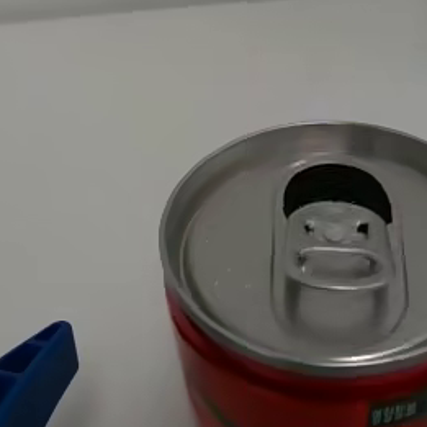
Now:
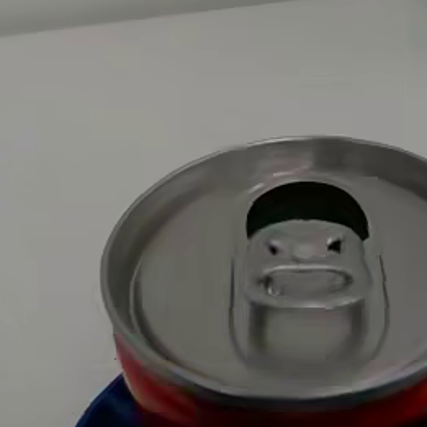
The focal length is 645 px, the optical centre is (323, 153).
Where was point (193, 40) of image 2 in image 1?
[213, 32]
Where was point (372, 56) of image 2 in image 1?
[384, 53]
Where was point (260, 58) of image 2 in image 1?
[278, 51]
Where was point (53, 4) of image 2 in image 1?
out of view
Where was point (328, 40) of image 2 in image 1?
[342, 36]
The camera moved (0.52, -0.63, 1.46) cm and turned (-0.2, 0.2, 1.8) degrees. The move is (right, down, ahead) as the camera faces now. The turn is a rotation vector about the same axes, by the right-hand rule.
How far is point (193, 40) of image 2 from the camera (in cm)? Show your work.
In image 1: (213, 32)
Lens distortion: small
Corrected for the turn = (213, 32) rotated by (0.2, -0.2, -1.8) degrees = (207, 33)
Shift in x = 207 - 193 = 14 px
Pixels from centre = 207 - 323 = -116 px
Depth = (focal length · move right - pixels from centre · move ahead) / shift = (645 · 0.52 - (-116) · 1.46) / 14 = (335.4 - (-169.36)) / 14 = 504.76 / 14 = 36.1 cm
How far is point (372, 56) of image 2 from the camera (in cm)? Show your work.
In image 1: (384, 53)
Lens distortion: small
Corrected for the turn = (384, 53) rotated by (0.2, -0.2, -1.8) degrees = (379, 49)
Shift in x = 379 - 372 = 7 px, too small to triangulate
Depth ≈ 34.2 cm
